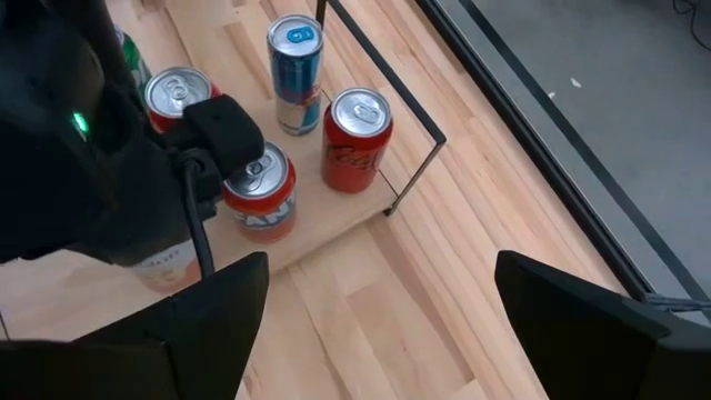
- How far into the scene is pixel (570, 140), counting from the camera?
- Roughly 163.3 centimeters from the viewpoint.
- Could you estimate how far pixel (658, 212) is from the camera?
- Approximately 156.3 centimeters.
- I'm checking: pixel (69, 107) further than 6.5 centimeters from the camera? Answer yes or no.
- Yes.
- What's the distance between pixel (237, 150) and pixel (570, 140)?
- Close to 176.5 centimeters.
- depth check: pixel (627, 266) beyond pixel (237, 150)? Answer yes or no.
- Yes.
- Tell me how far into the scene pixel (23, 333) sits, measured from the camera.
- 33.3 centimeters from the camera.
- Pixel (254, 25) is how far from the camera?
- Estimated at 56.3 centimeters.
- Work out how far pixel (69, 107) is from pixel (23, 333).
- Straight line: 33.5 centimeters.
